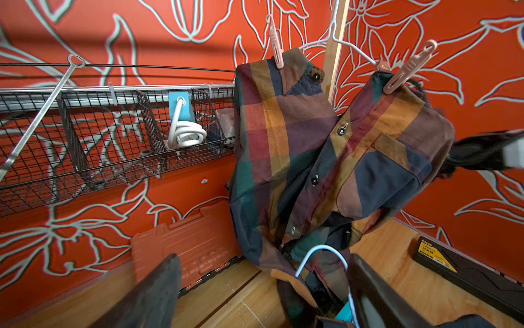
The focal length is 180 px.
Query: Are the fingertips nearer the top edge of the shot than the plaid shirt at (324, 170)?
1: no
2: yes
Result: 1
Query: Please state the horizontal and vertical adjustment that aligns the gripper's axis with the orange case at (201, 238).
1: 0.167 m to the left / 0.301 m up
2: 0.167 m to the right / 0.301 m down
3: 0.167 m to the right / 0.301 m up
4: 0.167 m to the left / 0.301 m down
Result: 4
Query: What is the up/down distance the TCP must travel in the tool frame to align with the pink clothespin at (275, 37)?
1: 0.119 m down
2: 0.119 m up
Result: 2
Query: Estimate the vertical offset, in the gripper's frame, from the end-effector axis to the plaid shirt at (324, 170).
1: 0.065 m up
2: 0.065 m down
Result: 2
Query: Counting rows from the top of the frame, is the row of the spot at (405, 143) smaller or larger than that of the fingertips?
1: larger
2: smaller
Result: 2
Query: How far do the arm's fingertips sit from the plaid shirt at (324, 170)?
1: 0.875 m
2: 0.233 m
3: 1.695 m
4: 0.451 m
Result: 2
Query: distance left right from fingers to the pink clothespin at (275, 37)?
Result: 0.018 m to the right
